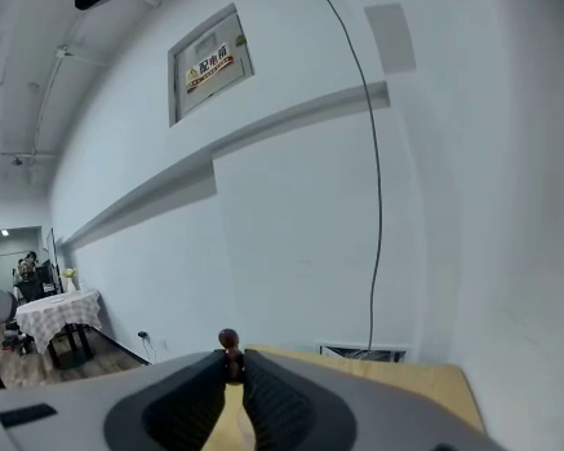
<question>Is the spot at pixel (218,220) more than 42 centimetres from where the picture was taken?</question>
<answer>Yes</answer>
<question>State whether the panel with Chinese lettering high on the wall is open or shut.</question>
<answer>The panel is shut.</answer>
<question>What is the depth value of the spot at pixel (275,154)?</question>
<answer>I'd estimate 67.5 centimetres.</answer>
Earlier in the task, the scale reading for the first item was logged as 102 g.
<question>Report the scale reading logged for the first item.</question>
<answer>The scale reading for the first item was 102 g.</answer>
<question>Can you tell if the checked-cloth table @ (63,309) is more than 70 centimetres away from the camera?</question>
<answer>Yes</answer>
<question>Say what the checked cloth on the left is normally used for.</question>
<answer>Covering a table</answer>
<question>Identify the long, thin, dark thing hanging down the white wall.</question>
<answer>It is a cable.</answer>
